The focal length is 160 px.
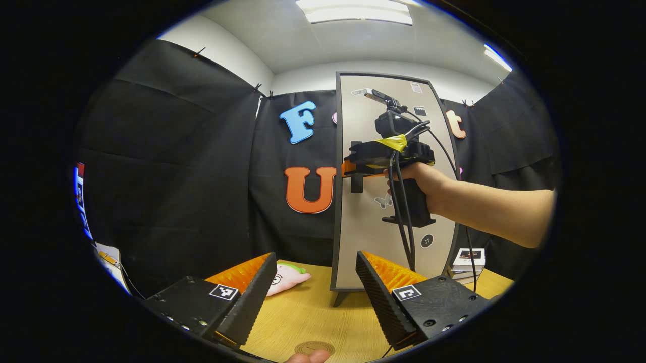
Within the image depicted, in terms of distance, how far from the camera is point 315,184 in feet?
3.064

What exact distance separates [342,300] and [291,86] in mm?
2207

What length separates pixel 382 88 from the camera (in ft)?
1.452

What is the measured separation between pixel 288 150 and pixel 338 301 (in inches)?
37.88

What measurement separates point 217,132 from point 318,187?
2.324ft

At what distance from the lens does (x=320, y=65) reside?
1591 mm

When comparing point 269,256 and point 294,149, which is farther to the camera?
point 294,149

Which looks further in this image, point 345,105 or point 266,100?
point 266,100

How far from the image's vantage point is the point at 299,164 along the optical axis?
3.204 feet

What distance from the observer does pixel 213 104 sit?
2.286ft

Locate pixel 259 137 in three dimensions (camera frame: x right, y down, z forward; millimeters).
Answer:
(-429, -354, 1018)

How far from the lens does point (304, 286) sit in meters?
0.572

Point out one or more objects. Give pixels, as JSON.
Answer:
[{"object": "table", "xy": [313, 315]}]

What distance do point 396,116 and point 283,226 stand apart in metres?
0.901

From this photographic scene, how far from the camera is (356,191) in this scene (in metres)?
0.425

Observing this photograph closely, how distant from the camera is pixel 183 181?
23.50 inches

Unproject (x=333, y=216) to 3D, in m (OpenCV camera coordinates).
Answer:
(0.068, 0.212, 0.891)

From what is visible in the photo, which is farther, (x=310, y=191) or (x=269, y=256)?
(x=310, y=191)
